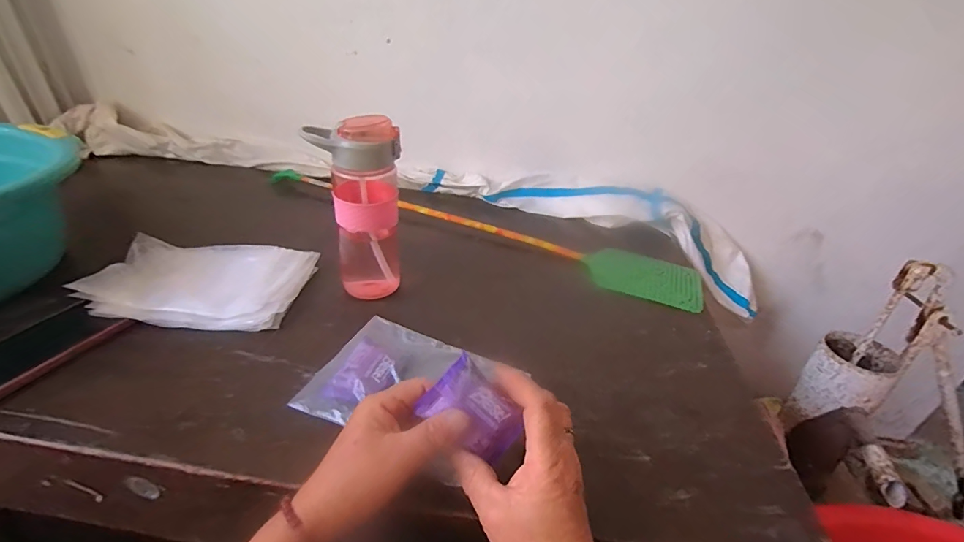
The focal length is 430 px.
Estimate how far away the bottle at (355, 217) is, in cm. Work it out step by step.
Endpoints: (346, 118), (394, 292)
Actual size ≈ 22.6 cm
Size in pixels = √((394 − 346)² + (292 − 118)²) = 180 px
Distance from the camera = focal length × actual size ÷ size in pixels = 430 × 22.6 ÷ 180 = 54.0 cm
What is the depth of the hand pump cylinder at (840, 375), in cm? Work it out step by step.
Endpoints: (797, 380), (897, 380)
Actual size ≈ 16.9 cm
Size in pixels = 897 − 797 = 100 px
Distance from the camera = focal length × actual size ÷ size in pixels = 430 × 16.9 ÷ 100 = 72.7 cm
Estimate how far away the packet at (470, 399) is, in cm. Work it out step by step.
Endpoints: (437, 381), (509, 448)
Actual size ≈ 7.8 cm
Size in pixels = √((509 − 437)² + (448 − 381)²) = 98 px
Distance from the camera = focal length × actual size ÷ size in pixels = 430 × 7.8 ÷ 98 = 34.2 cm
